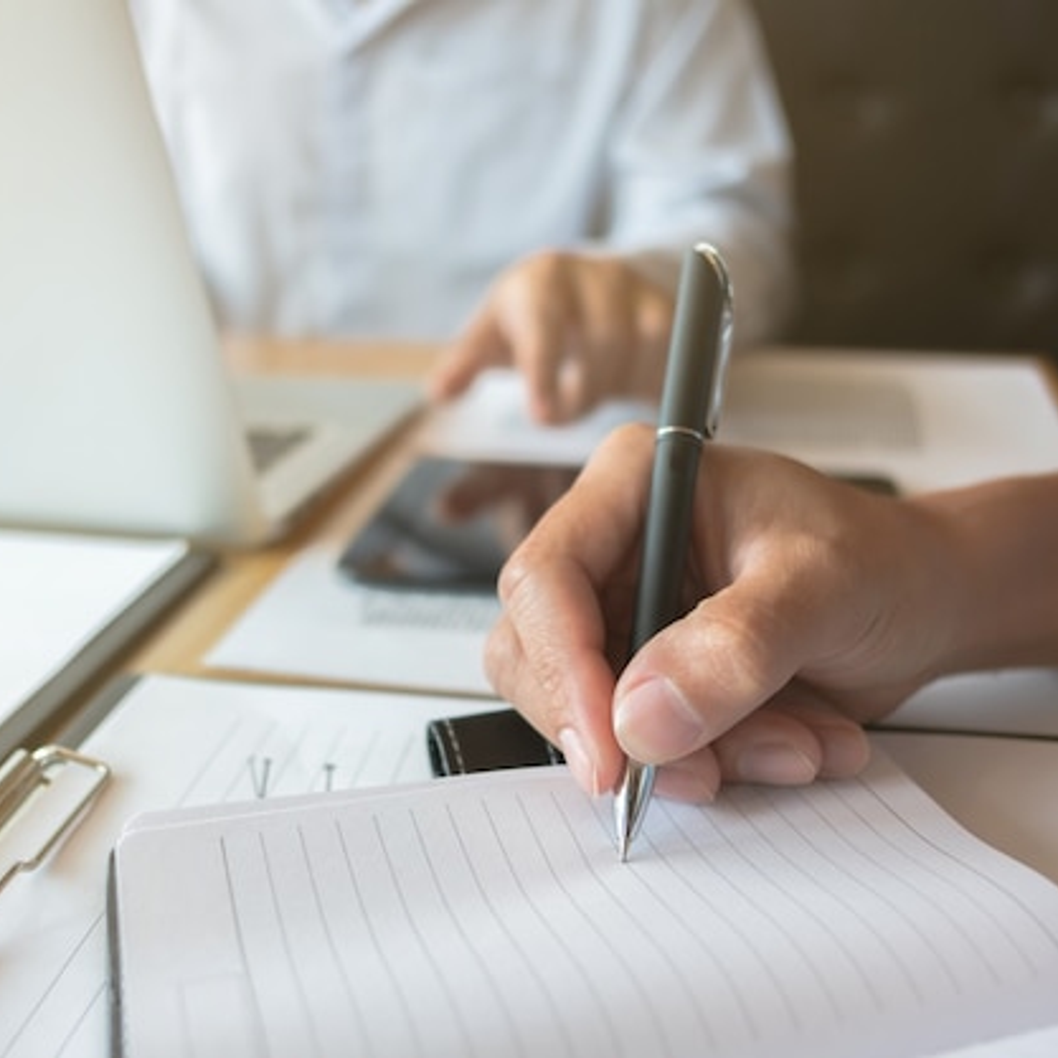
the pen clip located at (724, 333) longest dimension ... 1.7 inches.
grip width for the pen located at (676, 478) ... 0.4 inches.
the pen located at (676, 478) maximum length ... 5.5 inches.
